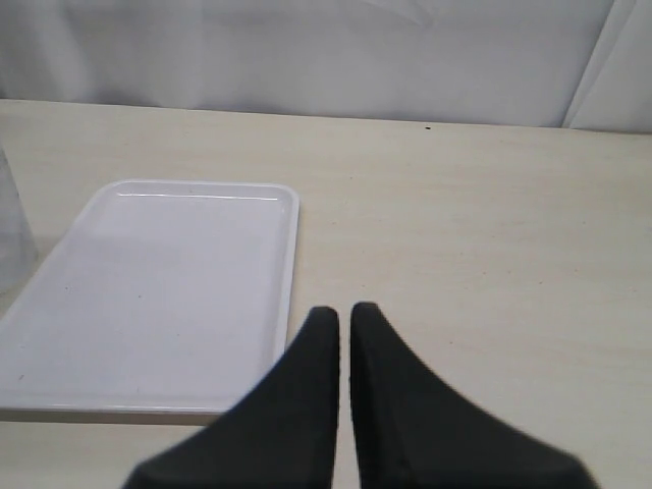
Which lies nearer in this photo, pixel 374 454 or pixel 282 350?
pixel 374 454

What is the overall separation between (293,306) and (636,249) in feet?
1.049

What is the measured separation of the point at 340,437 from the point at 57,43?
642mm

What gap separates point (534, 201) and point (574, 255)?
0.090 m

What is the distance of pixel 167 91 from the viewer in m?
0.710

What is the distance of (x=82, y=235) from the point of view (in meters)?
0.459

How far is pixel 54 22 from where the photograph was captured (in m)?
0.663

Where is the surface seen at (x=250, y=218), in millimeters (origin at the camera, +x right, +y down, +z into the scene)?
(-73, -5, 490)

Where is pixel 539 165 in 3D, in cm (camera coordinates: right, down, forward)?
(25.2, -6.9, 59.4)

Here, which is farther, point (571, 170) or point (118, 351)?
point (571, 170)

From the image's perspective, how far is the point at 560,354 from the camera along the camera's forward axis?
1.184ft

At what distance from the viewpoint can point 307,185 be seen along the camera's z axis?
0.547m

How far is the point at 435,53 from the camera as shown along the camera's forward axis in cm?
63.0

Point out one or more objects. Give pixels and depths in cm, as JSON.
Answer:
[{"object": "tray", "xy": [154, 295], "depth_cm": 40.0}]

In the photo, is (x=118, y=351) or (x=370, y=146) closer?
(x=118, y=351)

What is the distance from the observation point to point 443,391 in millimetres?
76

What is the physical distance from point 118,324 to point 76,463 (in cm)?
10.5

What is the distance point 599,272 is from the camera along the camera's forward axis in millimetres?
435
